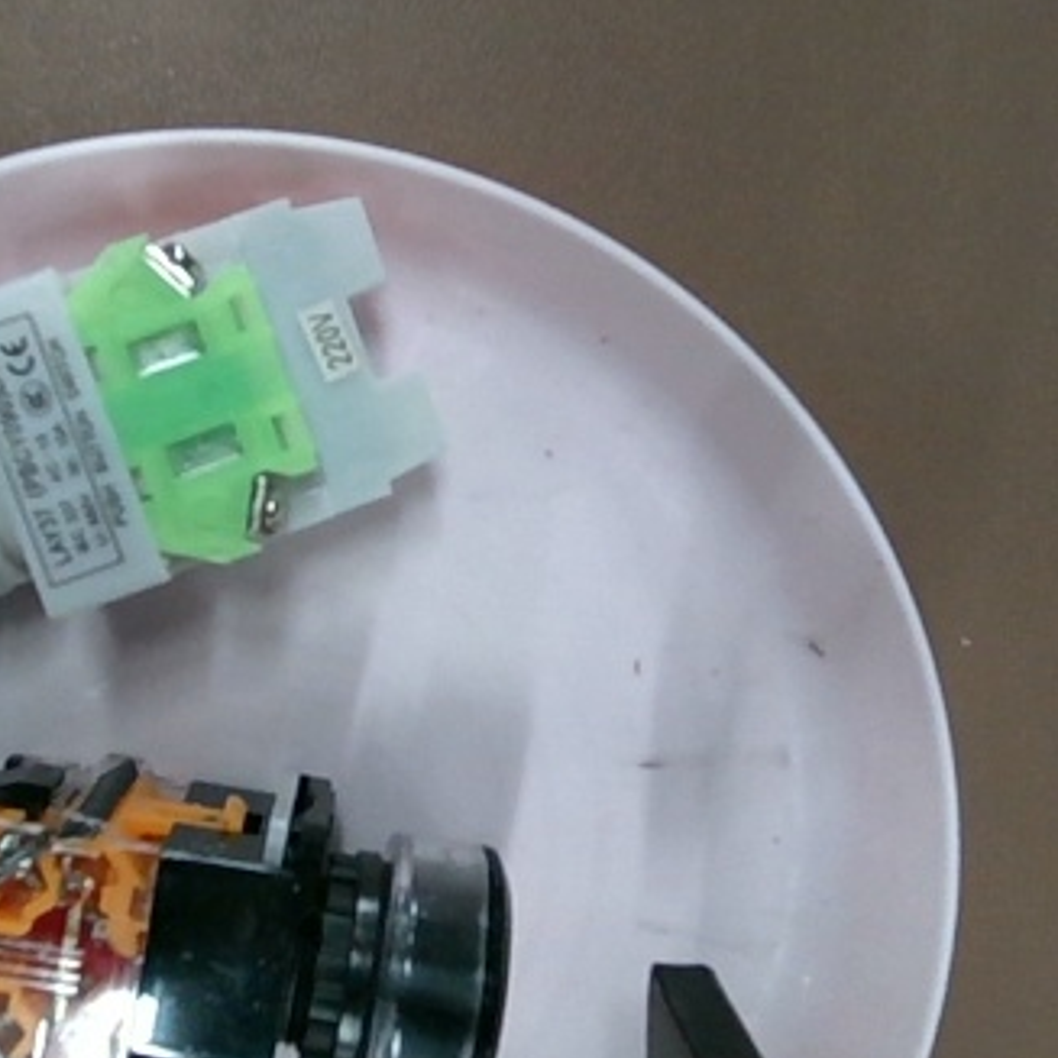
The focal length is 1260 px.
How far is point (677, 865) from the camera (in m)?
0.174
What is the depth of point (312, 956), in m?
0.148
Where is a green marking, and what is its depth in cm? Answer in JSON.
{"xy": [205, 412], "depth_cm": 13.6}
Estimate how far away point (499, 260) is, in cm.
15.8
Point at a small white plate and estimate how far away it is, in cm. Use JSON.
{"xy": [616, 648], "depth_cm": 17.1}
